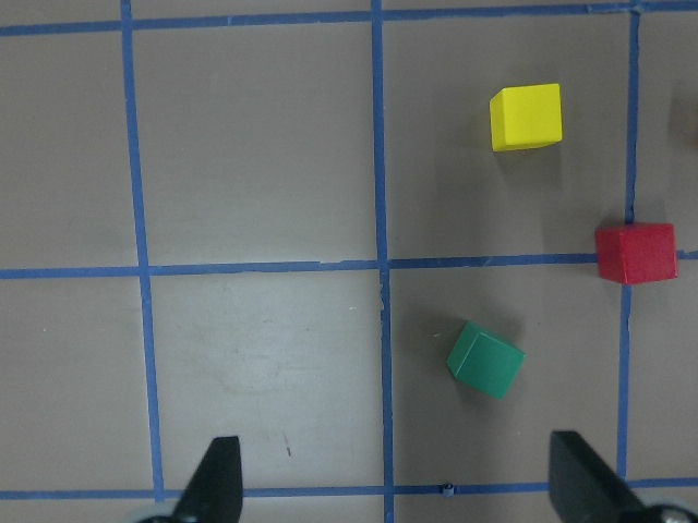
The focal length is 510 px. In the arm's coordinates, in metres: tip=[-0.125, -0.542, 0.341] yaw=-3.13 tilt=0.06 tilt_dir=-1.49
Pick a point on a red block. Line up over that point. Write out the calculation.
Red block: pixel (636, 253)
Spot straight below the gripper: (368, 302)
Offset right in the picture ≈ 0.238 m
Offset up in the picture ≈ 0.044 m
Picture right, in the arm's axes = (cos(yaw), sin(yaw)) = (cos(-3.13), sin(-3.13)) = (-1.000, -0.012)
Picture up, in the arm's axes = (-sin(yaw), cos(yaw)) = (0.012, -1.000)
Move = offset right * picture right + offset up * picture up = 0.238 * (-1.000, -0.012) + 0.044 * (0.012, -1.000) = (-0.237, -0.047) m
New position = tip + move = (-0.125, -0.542) + (-0.237, -0.047) = (-0.362, -0.589) m
Distance to move = sqrt((-0.237)^2 + (-0.047)^2) = 0.242 m
Lined up before the move (within 0.02 m)? 0.242 >= 0.02, so no
